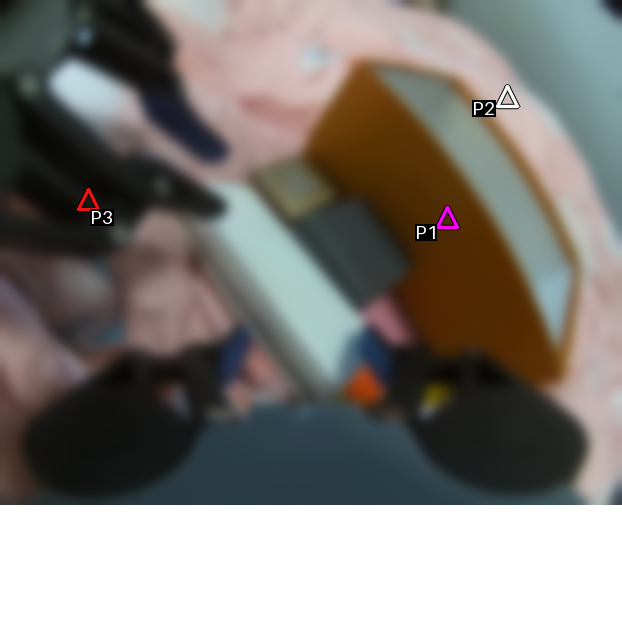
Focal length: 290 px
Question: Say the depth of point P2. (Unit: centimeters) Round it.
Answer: approximately 39 cm

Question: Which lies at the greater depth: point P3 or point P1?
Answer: point P1

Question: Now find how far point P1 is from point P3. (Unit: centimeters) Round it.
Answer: approximately 22 cm

